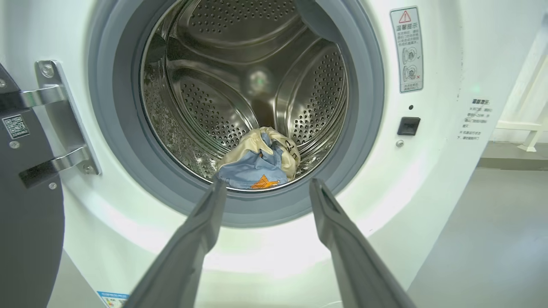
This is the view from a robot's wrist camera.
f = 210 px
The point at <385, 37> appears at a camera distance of 19.0 cm.
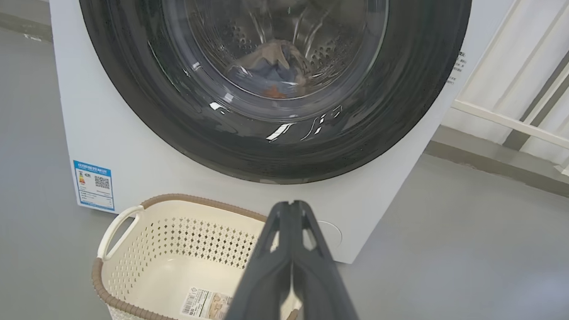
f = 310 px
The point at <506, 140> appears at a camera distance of 150.3 cm.
